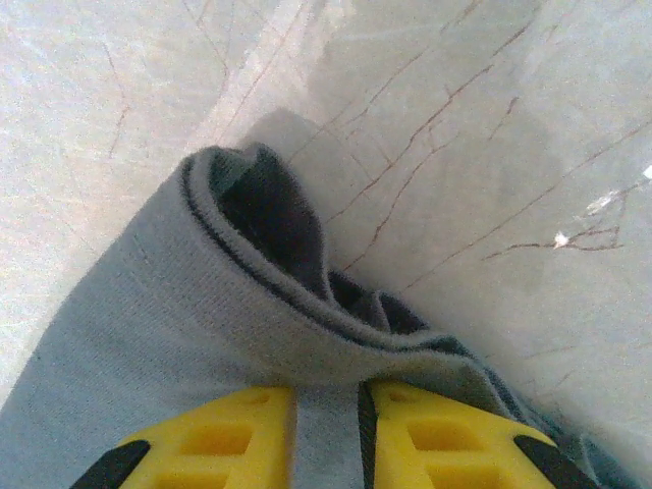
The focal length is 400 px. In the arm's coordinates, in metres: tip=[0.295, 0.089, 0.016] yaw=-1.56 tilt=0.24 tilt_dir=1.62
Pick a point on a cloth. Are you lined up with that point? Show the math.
Cloth: at (207, 239)
Going straight down, the gripper lands at: (327, 396)
Error right in the image ≈ -0.016 m
Error up in the image ≈ 0.046 m
Image right, in the arm's axes = (cos(yaw), sin(yaw)) = (cos(-1.56), sin(-1.56)) = (0.011, -1.000)
Image up, in the arm's axes = (-sin(yaw), cos(yaw)) = (1.000, 0.011)
Move = error right · image right + error up · image up = -0.016 · (0.011, -1.000) + 0.046 · (1.000, 0.011) = (0.046, 0.017) m
New position = tip + move = (0.295, 0.089) + (0.046, 0.017) = (0.341, 0.106) m
Length of the move = √(0.046² + 0.017²) = 0.049 m
Lined up (within 0.02 m)? 0.049 ≥ 0.02, so no
